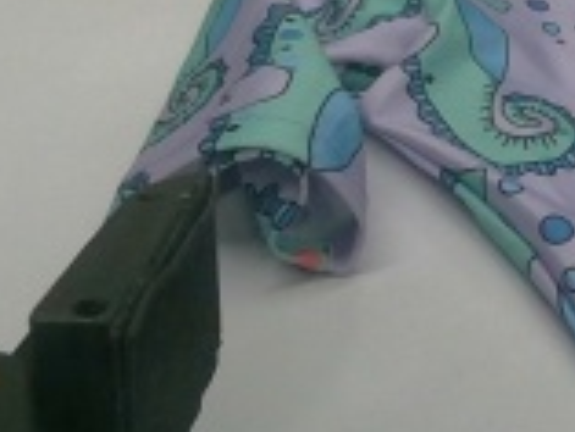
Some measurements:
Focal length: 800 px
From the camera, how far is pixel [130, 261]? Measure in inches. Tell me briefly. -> The camera is separated from pixel [130, 261] by 3.2 inches.
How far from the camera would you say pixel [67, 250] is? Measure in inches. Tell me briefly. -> The depth of pixel [67, 250] is 8.6 inches.
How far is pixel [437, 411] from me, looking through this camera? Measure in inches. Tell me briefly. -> Pixel [437, 411] sits 6.9 inches from the camera.
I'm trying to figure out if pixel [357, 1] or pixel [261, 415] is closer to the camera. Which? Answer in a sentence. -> Between pixel [357, 1] and pixel [261, 415], the one that comes first in depth is pixel [261, 415].
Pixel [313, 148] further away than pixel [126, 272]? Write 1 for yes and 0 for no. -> 1
